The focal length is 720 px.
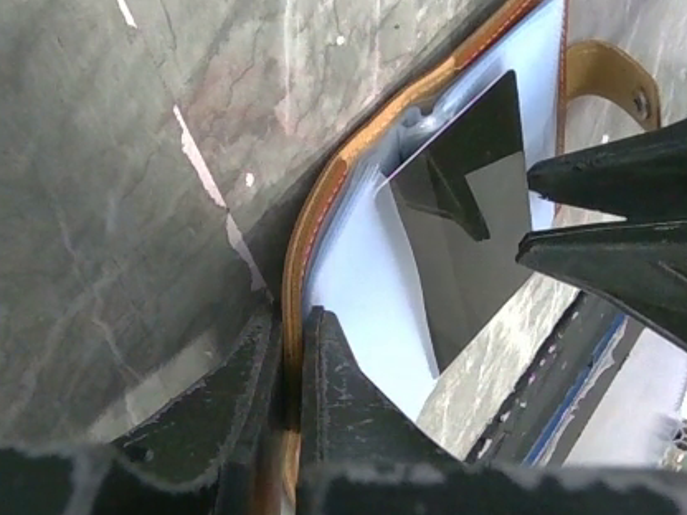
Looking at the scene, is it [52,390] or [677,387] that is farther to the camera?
[677,387]

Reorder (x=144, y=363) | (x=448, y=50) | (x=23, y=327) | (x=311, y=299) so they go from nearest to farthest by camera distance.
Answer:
(x=23, y=327)
(x=144, y=363)
(x=311, y=299)
(x=448, y=50)

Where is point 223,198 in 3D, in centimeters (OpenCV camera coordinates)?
(-2.4, -1.2, 14.3)

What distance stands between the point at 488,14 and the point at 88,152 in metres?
0.12

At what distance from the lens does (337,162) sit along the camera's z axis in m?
0.16

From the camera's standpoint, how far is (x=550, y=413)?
37.2 centimetres

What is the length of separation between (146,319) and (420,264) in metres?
0.08

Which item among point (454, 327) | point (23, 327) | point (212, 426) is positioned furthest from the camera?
point (454, 327)

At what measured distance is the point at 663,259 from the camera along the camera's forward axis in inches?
7.57

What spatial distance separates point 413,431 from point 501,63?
0.13 metres

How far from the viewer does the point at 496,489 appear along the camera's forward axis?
0.109 feet

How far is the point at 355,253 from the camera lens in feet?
0.55

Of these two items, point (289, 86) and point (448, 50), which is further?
point (448, 50)

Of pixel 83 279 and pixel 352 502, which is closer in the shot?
pixel 352 502

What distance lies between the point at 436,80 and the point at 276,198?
2.14 inches

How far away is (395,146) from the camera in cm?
17.0

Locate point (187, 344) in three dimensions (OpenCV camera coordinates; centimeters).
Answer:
(-3.3, 1.8, 14.9)

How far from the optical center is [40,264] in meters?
0.12

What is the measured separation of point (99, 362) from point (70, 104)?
49 millimetres

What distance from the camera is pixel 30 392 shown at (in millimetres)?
123

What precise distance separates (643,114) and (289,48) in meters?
0.17

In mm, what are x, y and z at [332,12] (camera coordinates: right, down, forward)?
(-2, -51, 148)

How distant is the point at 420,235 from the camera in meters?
0.19
